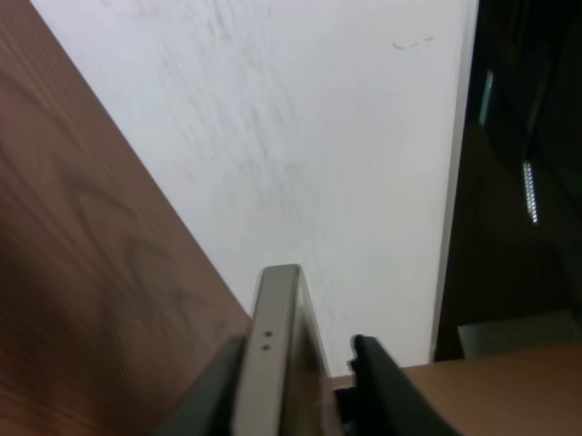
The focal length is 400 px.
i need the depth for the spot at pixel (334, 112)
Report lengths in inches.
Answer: Roughly 16.2 in.
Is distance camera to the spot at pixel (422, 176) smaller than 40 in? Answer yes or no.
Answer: Yes.
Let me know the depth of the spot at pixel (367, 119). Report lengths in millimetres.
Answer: That's 419 mm.
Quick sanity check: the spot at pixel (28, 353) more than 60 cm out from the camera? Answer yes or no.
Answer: No.
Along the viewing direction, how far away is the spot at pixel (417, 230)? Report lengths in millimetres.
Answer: It's 567 mm away.
